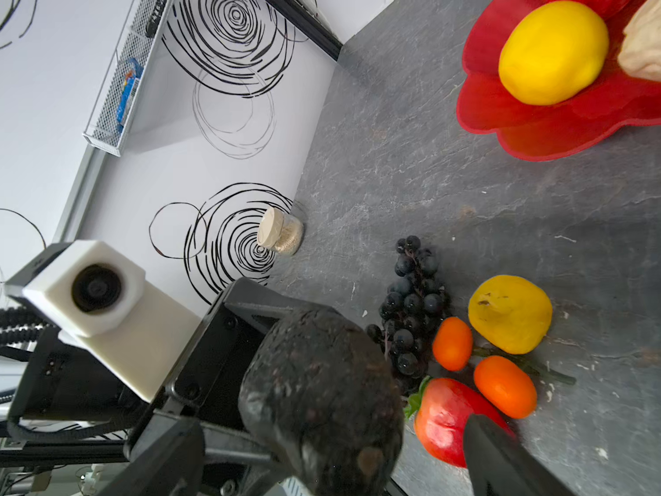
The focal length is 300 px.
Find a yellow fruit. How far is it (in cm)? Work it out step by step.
Position in the image: (554, 52)
Endpoints: (519, 24), (589, 84)
Span in pixels = sqrt((589 - 519)^2 + (84 - 24)^2) = 92 px
Physical span: about 7.7 cm
Depth = focal length * physical span / span in pixels = 300 * 7.7 / 92 = 25.1 cm
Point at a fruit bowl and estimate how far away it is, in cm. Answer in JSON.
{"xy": [539, 133], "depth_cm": 25.4}
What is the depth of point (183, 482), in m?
0.08
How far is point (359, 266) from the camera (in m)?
0.44
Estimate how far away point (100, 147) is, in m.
0.52
